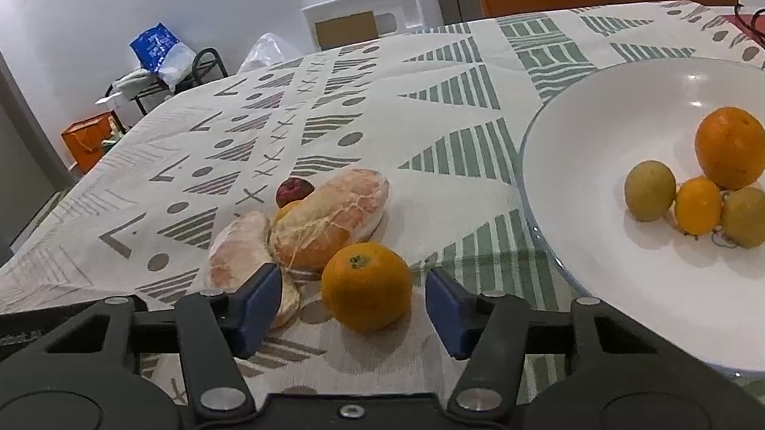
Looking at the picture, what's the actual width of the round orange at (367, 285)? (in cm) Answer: 3.8
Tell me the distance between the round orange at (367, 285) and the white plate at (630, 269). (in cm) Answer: 11.3
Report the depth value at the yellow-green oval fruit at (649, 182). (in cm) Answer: 16.2
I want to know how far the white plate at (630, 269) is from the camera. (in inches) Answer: 6.1
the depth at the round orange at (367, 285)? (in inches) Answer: 6.7
